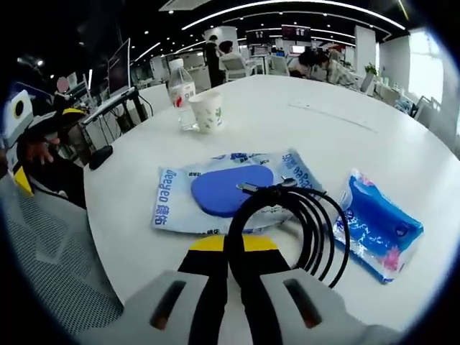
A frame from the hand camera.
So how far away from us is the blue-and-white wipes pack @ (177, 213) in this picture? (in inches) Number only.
6.8

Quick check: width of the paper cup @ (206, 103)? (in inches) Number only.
2.3

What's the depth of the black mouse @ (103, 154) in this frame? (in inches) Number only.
13.0

